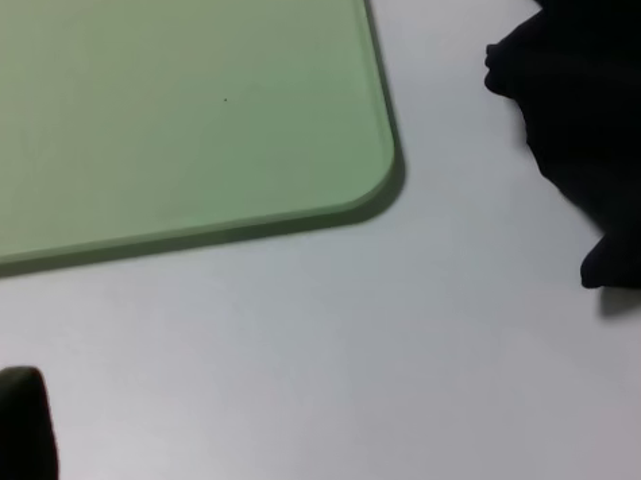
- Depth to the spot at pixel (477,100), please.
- 43.7 centimeters.
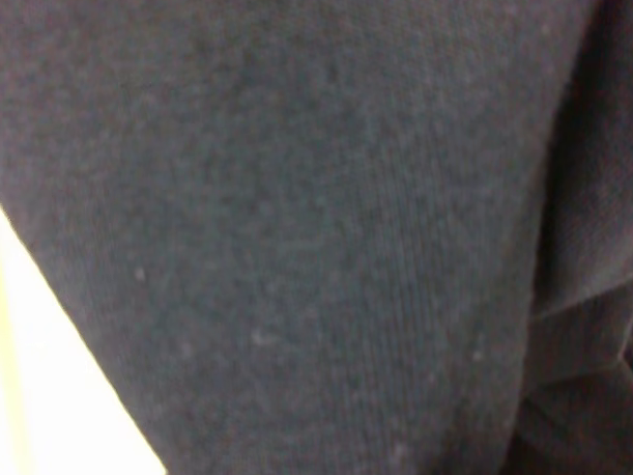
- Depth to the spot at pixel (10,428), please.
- 26.5 centimeters.
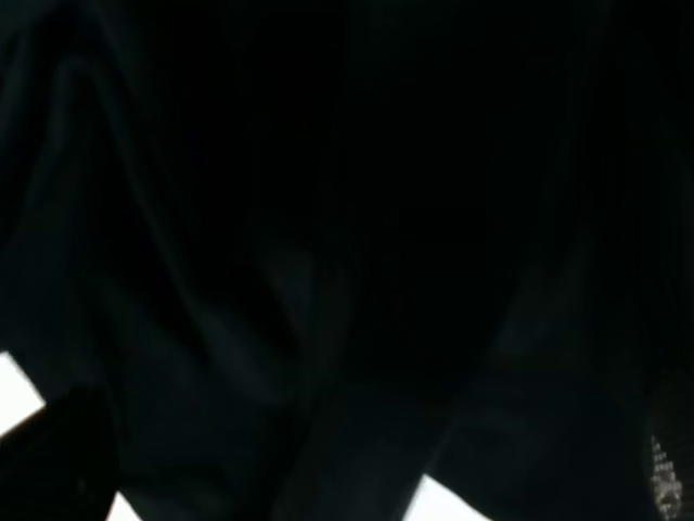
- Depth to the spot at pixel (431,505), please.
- 17.9 centimeters.
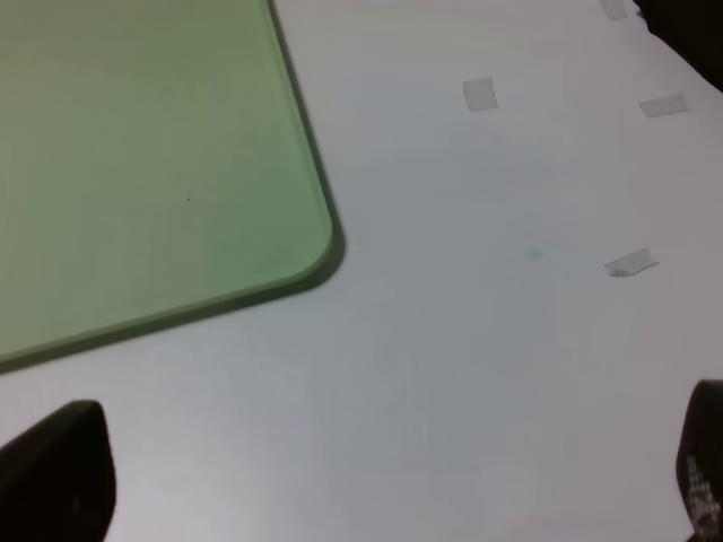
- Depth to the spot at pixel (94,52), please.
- 51.7 centimeters.
